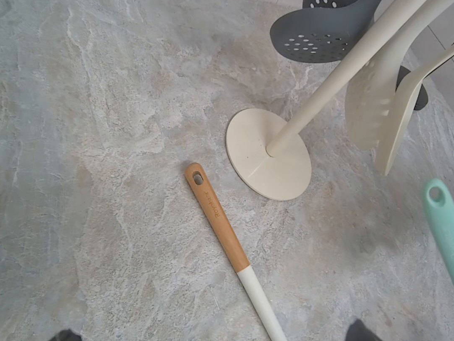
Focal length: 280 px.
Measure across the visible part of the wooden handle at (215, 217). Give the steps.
Actual size: about 12.1 cm
Edges: (189, 164), (242, 269)
Size in pixels = sqrt((242 - 189)^2 + (269 - 164)^2) = 118 px
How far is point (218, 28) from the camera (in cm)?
47.1
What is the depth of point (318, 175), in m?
0.42
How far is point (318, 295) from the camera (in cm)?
33.6
